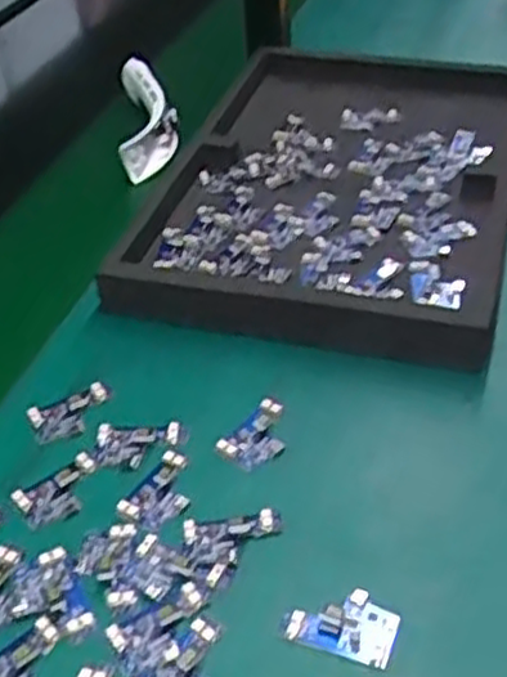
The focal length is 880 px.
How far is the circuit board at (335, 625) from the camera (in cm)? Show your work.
Endpoints: (290, 613), (393, 647)
True size ≈ 5.7 cm
Size in the image = √((393 - 290)² + (647 - 613)²) = 108 px
Distance from the camera = focal length × true size / size in the image = 880 × 5.7 / 108 = 46.4 cm
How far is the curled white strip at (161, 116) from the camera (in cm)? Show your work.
Endpoints: (141, 59), (137, 185)
True size ≈ 13.0 cm
Size in the image = √((141 - 137)² + (185 - 59)²) = 126 px
Distance from the camera = focal length × true size / size in the image = 880 × 13.0 / 126 = 90.8 cm
